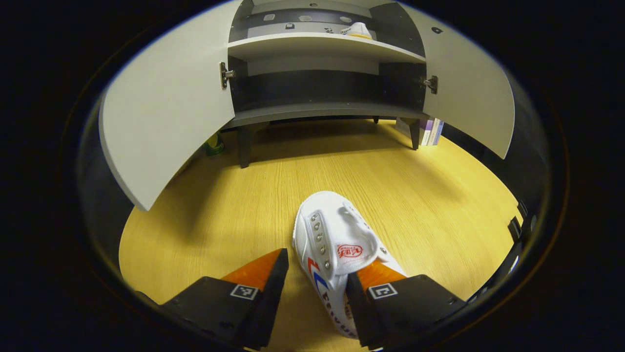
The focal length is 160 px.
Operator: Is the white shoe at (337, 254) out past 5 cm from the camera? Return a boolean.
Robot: True
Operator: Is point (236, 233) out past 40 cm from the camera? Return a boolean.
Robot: False
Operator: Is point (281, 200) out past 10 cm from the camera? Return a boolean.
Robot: True
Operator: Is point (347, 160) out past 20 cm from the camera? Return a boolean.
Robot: True
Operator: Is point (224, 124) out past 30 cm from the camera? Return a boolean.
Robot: False
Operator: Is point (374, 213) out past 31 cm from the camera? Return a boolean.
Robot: False
